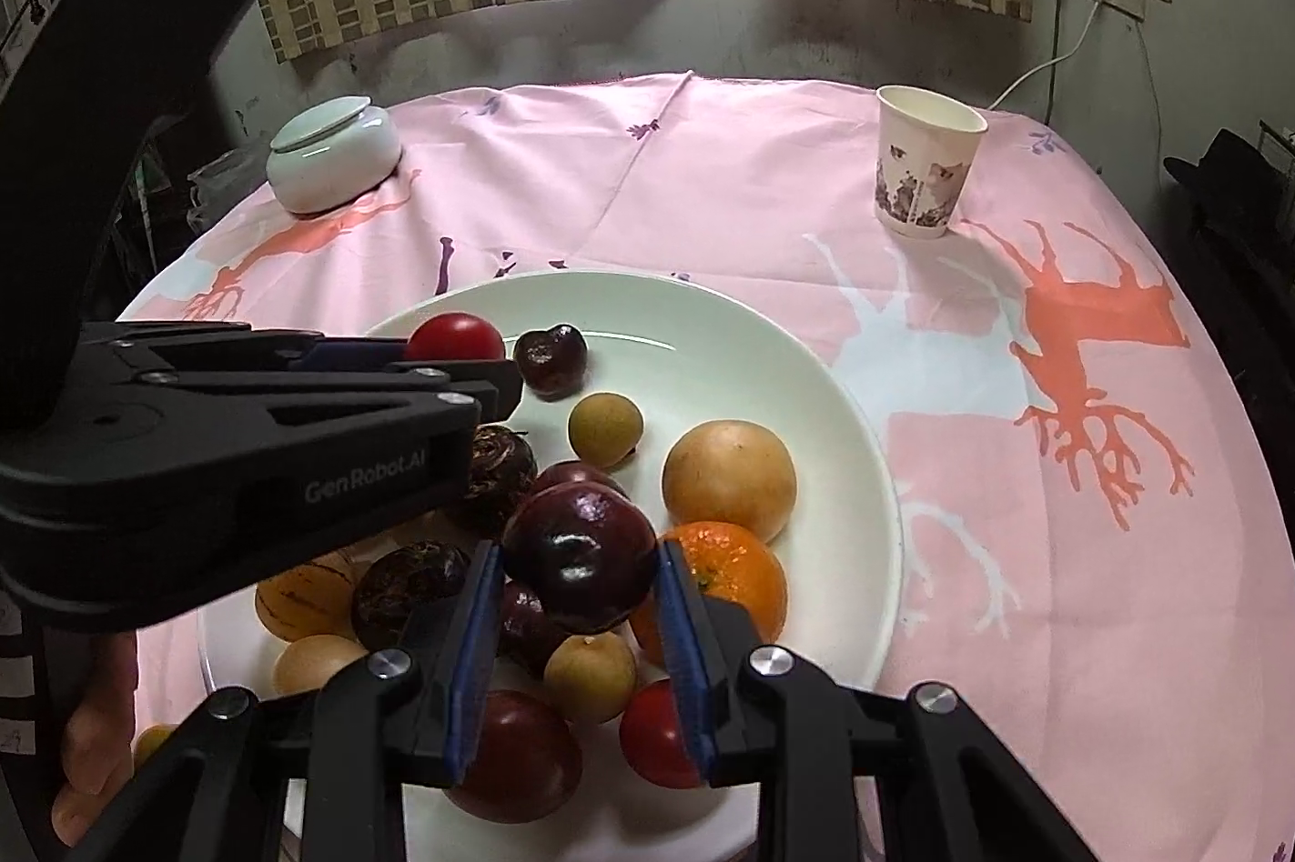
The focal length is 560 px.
> If a tool sweeps the pale ceramic jar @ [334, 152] rightward in the camera image, does the pale ceramic jar get closer to the dark purple fruit @ [577, 542]?
Yes
> If I want a cropped picture showing the paper cup without the pale ceramic jar, should I cut from the right or left side?
Left
> Assuming the paper cup and the pale ceramic jar were identical in real size, which would cover more pixels, the pale ceramic jar or the paper cup?
The paper cup
> Is it false that the paper cup sits left of the photo's centre?
Yes
